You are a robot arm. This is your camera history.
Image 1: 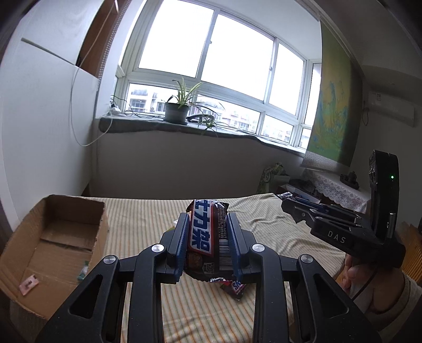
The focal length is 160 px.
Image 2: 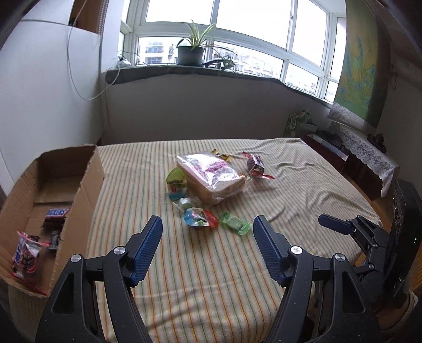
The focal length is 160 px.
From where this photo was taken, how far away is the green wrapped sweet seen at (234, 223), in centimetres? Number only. 22.1
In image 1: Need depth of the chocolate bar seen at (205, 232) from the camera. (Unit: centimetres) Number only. 11.2
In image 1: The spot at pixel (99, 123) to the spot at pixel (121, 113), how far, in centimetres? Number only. 35.9
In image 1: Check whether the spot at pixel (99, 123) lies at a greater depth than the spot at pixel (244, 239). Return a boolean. true
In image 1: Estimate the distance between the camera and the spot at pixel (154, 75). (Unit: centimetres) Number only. 125.6
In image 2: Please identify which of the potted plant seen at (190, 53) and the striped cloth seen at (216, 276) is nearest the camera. striped cloth
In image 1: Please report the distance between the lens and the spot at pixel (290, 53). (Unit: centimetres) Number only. 159.6
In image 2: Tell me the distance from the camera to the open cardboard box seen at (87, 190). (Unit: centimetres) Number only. 17.8
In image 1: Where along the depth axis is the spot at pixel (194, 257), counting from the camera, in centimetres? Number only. 9.9
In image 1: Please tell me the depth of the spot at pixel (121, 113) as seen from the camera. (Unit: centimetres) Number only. 94.3
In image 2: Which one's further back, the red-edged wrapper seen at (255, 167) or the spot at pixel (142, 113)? spot at pixel (142, 113)
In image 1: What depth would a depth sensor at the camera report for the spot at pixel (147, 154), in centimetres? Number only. 78.6
